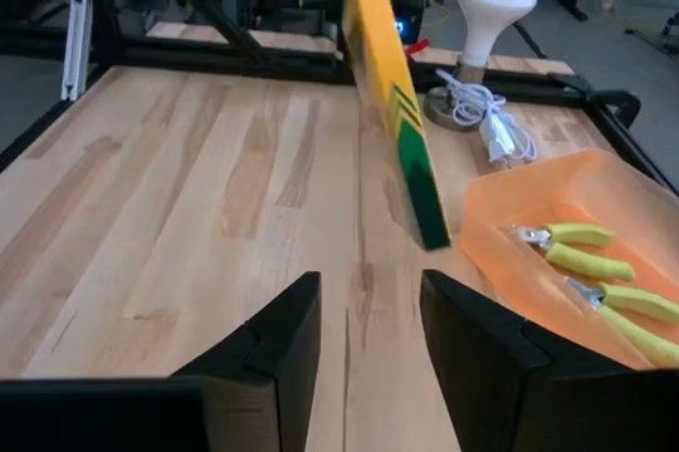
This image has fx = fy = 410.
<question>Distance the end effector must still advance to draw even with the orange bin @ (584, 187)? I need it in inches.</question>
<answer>12.9</answer>
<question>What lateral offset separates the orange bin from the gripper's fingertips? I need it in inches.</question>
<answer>9.9 to the right</answer>
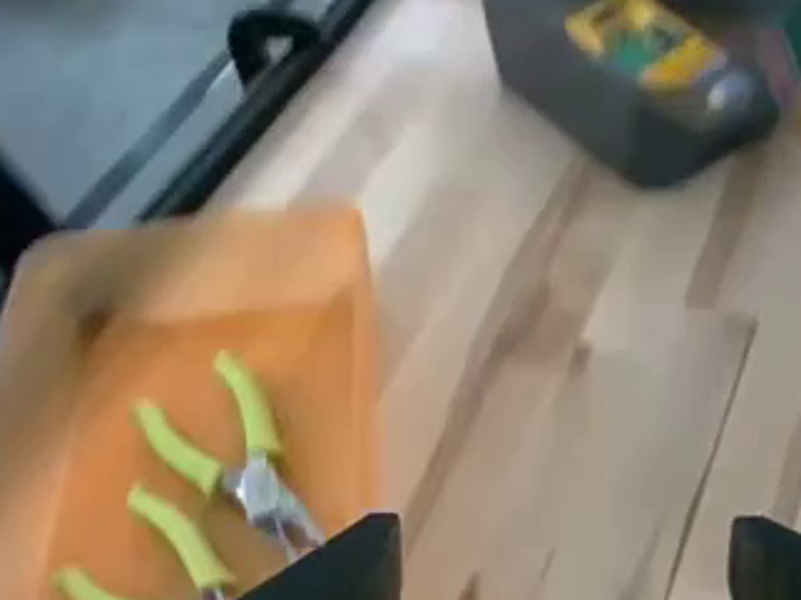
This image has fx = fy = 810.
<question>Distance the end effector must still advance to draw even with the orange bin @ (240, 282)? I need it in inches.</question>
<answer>14.2</answer>
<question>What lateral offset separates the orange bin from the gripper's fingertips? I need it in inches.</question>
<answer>6.1 to the left</answer>
